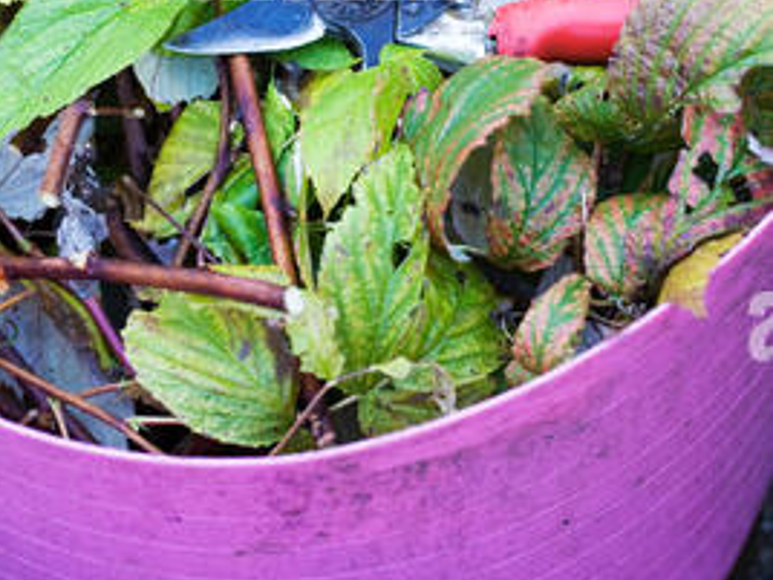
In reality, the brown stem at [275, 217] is 0.7 centimetres wide.
